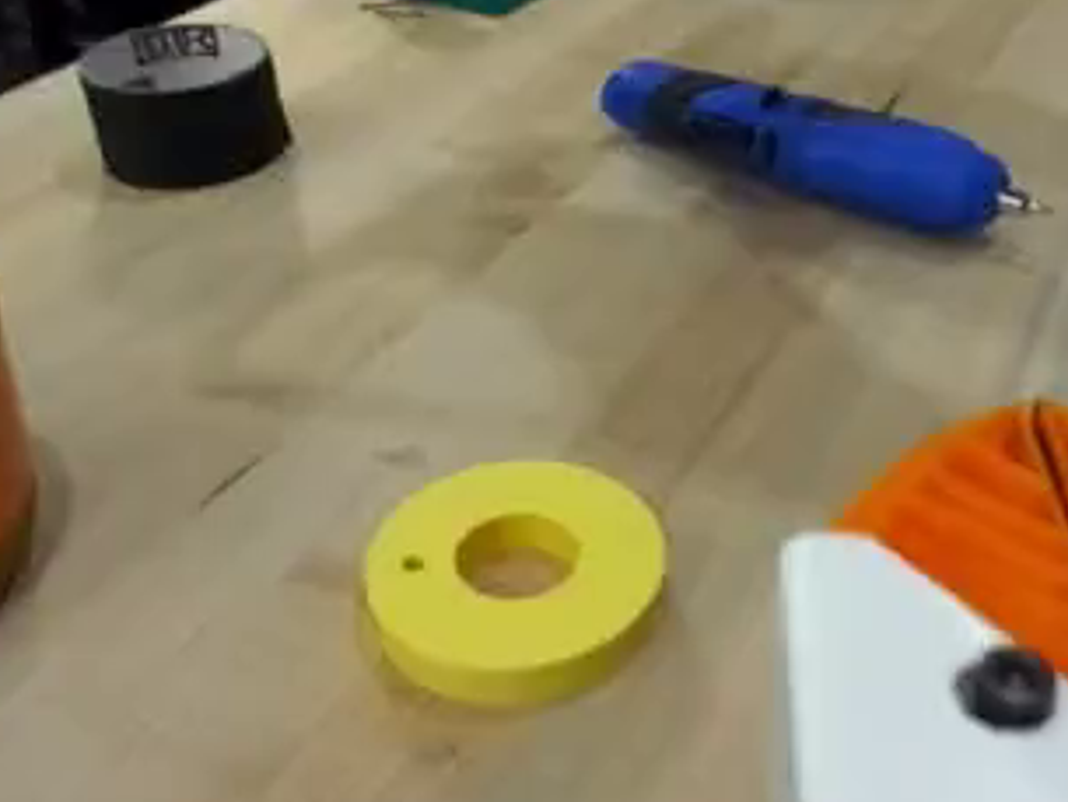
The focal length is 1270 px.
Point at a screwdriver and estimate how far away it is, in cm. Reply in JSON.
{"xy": [884, 166], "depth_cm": 55.5}
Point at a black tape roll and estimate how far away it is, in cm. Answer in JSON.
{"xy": [183, 89], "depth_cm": 57.3}
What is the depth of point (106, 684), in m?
0.36
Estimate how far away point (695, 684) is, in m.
0.36
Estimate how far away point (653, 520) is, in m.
0.39
